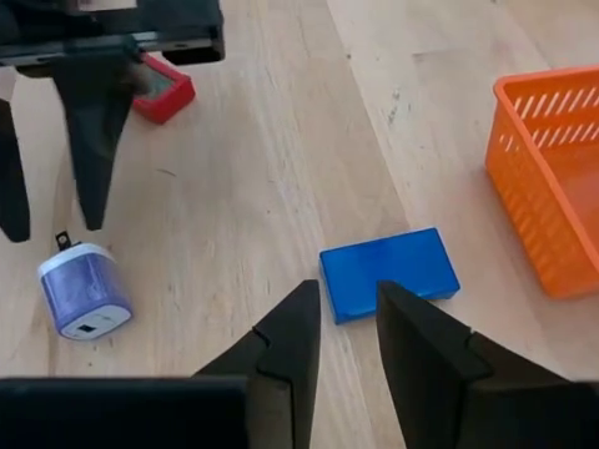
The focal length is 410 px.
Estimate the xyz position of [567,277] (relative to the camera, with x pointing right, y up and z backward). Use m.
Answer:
(0.120, -0.024, -0.177)

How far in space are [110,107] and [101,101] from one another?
0.020 metres

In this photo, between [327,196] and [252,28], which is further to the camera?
[252,28]

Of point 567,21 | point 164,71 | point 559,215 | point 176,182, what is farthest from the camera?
point 567,21

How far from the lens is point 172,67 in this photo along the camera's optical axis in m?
0.285

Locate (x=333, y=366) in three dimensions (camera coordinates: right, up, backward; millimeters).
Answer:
(16, -66, -189)

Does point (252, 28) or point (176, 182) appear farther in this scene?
point (252, 28)

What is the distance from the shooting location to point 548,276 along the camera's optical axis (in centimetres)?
19.4

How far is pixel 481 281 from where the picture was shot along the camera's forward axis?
0.684ft

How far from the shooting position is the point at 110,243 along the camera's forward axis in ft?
0.729

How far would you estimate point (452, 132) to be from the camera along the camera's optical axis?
258 mm

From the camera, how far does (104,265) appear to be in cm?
19.1

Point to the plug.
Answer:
(85, 289)

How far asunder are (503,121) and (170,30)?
0.161 metres

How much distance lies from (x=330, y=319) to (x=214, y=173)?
0.112 meters

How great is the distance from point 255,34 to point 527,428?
0.317 metres

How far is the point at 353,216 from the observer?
8.99 inches

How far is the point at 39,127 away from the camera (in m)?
0.265

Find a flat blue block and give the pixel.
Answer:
(389, 273)

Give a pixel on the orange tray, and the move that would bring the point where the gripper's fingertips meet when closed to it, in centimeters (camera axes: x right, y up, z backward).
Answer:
[580,187], offset (15.3, 4.1, -12.4)
